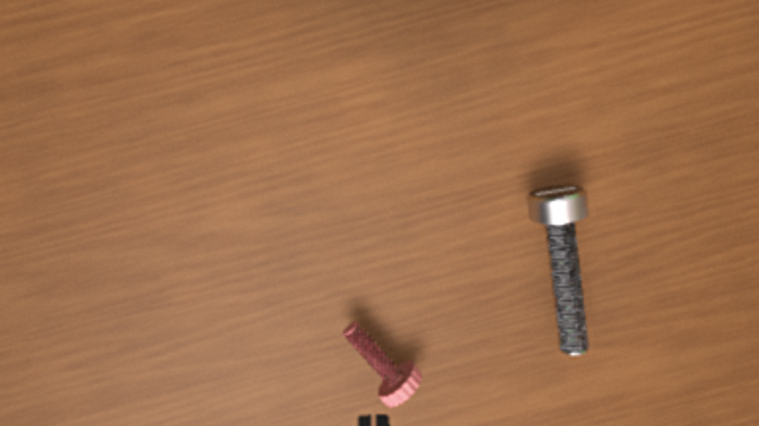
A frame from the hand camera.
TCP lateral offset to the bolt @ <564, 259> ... right 76 millimetres
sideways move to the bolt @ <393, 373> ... right 10 millimetres
